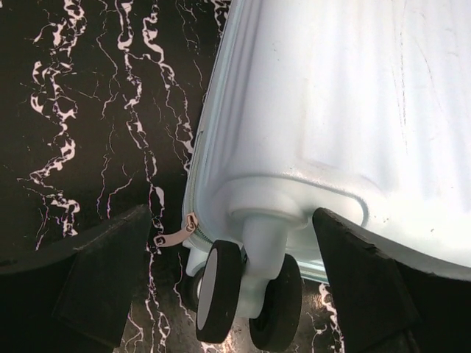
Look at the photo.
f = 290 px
> After swapping the black caster wheel at (218, 301) with the luggage at (337, 109), is the luggage at (337, 109) on the right or left side of the black caster wheel at (218, 301), as seen by the camera?
Left
> If the wrist camera were aimed at the luggage at (337, 109), which way should it pan to aim at the black caster wheel at (218, 301), right or left?
Left
> Reading the picture upward from its lower edge, which comes last, the luggage at (337, 109) or the black caster wheel at (218, 301)?
The luggage
